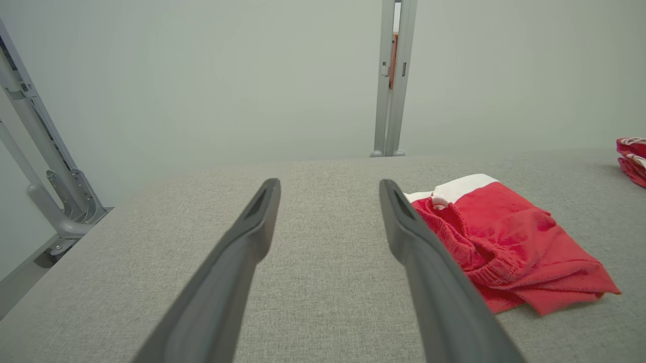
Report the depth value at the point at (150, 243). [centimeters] Roughly 29.7cm from the viewpoint.
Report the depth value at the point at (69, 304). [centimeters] Roughly 23.0cm from the viewpoint.
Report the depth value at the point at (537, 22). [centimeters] Roughly 59.6cm from the viewpoint.
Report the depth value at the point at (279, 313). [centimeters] Roughly 21.2cm from the viewpoint.
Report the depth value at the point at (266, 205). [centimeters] Roughly 8.7cm from the viewpoint.
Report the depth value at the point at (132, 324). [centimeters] Roughly 20.9cm from the viewpoint.
